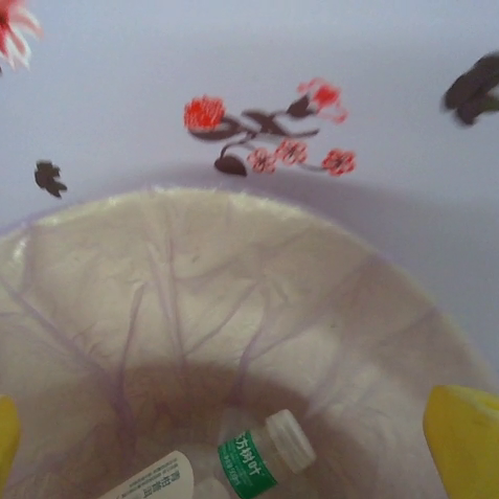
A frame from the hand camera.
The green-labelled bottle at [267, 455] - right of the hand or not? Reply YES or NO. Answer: YES
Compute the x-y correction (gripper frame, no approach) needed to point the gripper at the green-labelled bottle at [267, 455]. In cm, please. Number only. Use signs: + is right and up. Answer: [3.0, -13.2]
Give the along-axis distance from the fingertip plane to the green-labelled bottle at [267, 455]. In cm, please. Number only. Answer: 9.3
